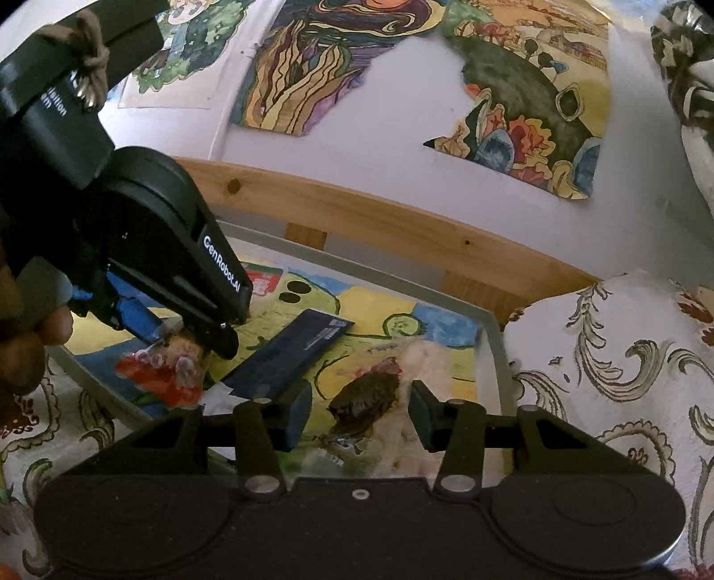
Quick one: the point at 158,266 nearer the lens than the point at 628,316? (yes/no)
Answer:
Yes
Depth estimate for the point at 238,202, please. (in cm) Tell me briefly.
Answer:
Looking through the camera, the point at 238,202 is about 38.4 cm away.
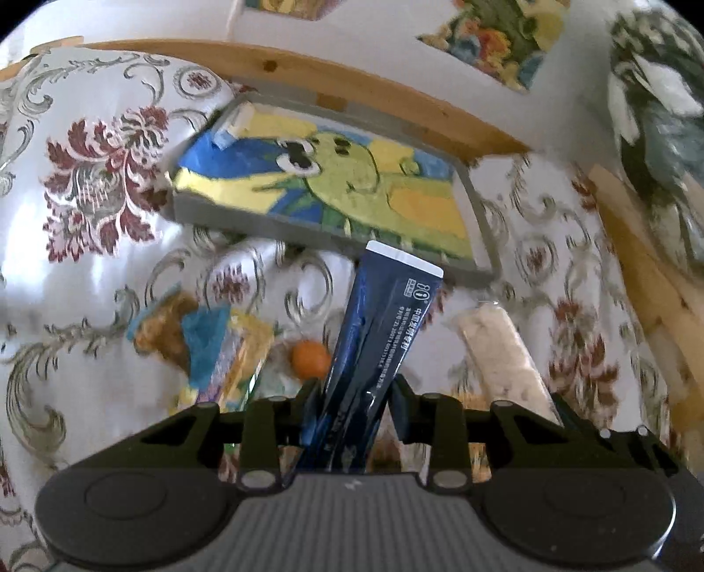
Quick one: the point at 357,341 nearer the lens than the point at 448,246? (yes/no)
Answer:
Yes
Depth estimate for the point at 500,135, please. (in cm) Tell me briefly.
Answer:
Looking through the camera, the point at 500,135 is about 48.4 cm away.
